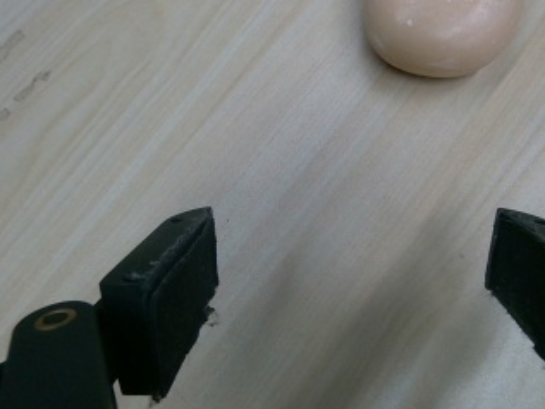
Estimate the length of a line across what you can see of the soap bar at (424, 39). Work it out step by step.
Physical span ≈ 4.8 cm
Opposite edges: (368, 39), (509, 39)
Span in the image = 509 - 368 = 141 px
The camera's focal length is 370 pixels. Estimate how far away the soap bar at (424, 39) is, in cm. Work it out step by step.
Distance from the camera = focal length * physical span / span in the image = 370 * 4.8 / 141 = 12.6 cm
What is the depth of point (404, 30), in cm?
12.4
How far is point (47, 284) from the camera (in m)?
0.139
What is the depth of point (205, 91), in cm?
15.1
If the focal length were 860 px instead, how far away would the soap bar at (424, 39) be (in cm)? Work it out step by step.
Distance from the camera = focal length * physical span / span in the image = 860 * 4.8 / 141 = 29.3 cm
